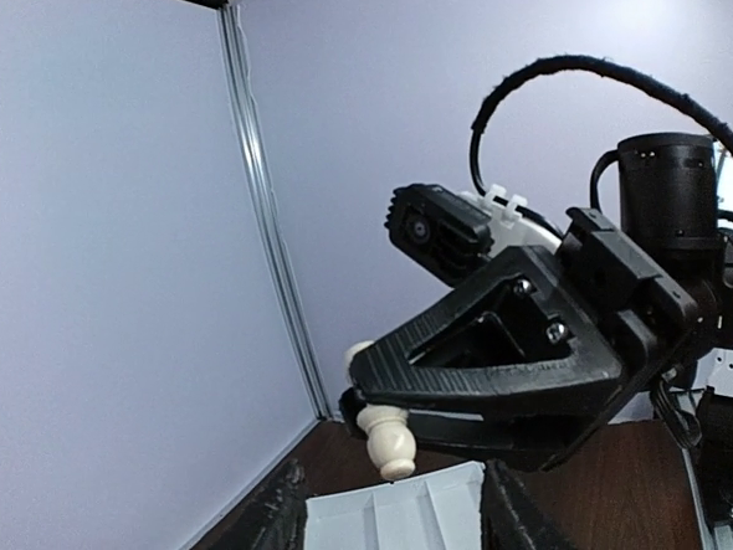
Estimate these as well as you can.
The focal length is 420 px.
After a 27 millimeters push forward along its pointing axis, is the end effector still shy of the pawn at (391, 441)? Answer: No.
